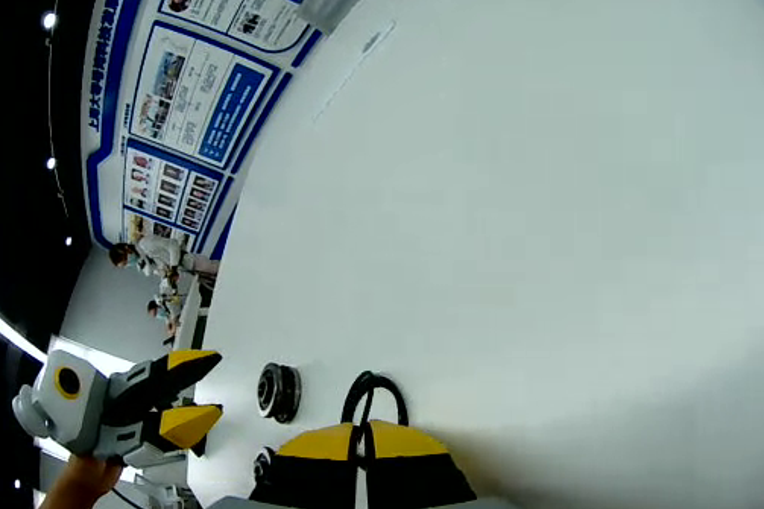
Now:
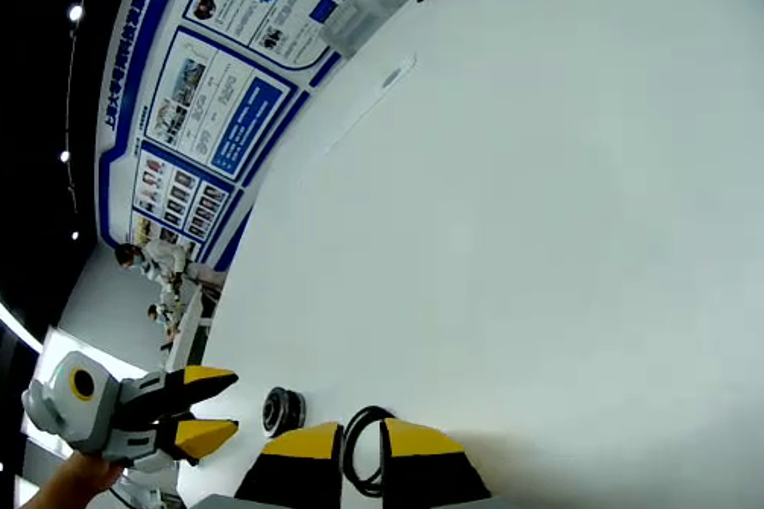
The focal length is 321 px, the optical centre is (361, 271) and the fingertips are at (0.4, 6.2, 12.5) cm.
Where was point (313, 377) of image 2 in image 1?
[307, 350]
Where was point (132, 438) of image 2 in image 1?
[121, 433]
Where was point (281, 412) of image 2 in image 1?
[275, 389]
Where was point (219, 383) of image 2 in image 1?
[203, 366]
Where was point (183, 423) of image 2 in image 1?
[166, 412]
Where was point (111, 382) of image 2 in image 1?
[99, 377]
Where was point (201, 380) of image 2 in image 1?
[183, 364]
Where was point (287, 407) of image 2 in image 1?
[281, 384]
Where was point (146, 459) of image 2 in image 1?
[134, 454]
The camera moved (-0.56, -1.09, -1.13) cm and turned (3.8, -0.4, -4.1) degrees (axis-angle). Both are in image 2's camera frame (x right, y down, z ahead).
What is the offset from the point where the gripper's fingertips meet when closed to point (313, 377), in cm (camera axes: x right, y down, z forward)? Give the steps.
Match in image 1: (307, 350)
Lens distortion: small
Corrected for the turn = (307, 350) rotated by (-3.8, 0.4, 4.1) degrees = (302, 369)
Parallax in x = 302 - 313 = -11 px
Pixels from centre = 302 - 361 = -59 px
Depth = (focal length × move right - pixels from centre × move ahead) / parallax = (321 × (-0.56) - (-59) × (-1.13)) / (-11) = (-179.76 - 66.67) / (-11) = -246.43 / (-11) = 22.4 cm
Right of the camera ≈ -3.5 cm
Down from the camera ≈ 7.8 cm
From the fingertips = (right, down, depth) - fingertips = (-3.5, 7.8, 22.4) - (0.4, 6.2, 12.5) = (-3.9, 1.6, 9.9) cm
Between the fingers? no
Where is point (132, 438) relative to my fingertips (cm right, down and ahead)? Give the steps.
Match in image 1: (121, 433)
Lens distortion: too large to triangulate
Depth by eye ≈ 17.6 cm
Right of the camera ≈ -17.7 cm
Down from the camera ≈ 12.9 cm
From the fingertips = (right, down, depth) - fingertips = (-17.7, 12.9, 17.6) - (0.4, 6.2, 12.5) = (-18.1, 6.7, 5.1) cm
Between the fingers? no
